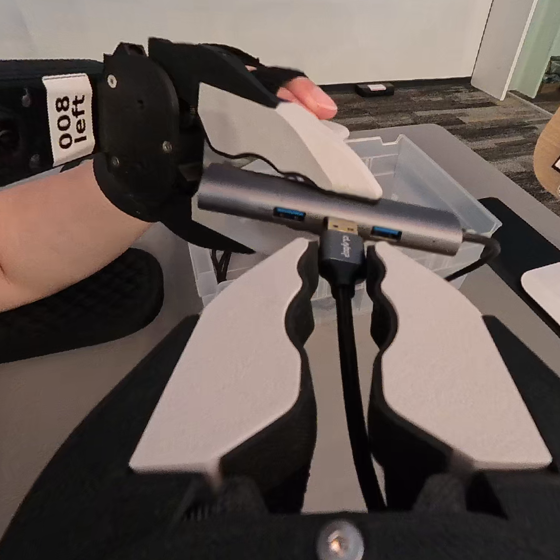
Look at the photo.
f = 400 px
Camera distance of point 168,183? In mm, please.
about 212 millimeters
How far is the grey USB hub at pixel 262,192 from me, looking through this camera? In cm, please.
about 16 centimeters
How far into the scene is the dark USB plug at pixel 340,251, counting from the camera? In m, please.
about 0.14 meters
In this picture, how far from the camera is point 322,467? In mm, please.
about 319 millimeters
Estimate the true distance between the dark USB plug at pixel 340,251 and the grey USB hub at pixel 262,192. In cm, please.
about 5 centimeters
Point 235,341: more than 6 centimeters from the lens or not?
yep
